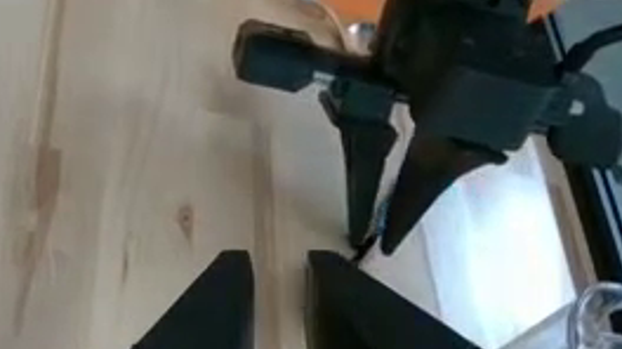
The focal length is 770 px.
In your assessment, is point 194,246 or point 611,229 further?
point 611,229

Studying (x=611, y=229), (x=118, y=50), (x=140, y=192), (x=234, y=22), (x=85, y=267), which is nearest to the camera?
(x=85, y=267)

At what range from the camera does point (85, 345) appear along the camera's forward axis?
298 millimetres

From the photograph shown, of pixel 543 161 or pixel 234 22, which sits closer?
pixel 234 22

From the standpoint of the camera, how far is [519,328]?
0.438 metres

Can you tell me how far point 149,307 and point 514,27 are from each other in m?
0.191

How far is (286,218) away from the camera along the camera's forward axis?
1.270 feet

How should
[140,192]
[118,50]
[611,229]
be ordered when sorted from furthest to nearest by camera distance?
[611,229], [118,50], [140,192]

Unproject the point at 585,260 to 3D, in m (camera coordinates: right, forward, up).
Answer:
(0.169, 0.501, -0.053)

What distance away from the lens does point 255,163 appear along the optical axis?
395 mm

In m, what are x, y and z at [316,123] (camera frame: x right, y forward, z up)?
(0.002, 0.433, 0.029)

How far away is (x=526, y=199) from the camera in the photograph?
502 mm

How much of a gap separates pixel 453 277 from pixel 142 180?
0.596 ft

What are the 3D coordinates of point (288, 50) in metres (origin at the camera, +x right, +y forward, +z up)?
(-0.011, 0.342, 0.055)

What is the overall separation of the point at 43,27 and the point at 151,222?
114 mm

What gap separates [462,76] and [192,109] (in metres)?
0.149

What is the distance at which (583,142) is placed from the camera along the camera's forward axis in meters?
0.370

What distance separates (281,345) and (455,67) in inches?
5.72

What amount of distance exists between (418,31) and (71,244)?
0.562ft

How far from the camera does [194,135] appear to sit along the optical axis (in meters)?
0.382

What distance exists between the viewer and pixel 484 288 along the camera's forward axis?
0.438 metres

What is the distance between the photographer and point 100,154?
346 mm
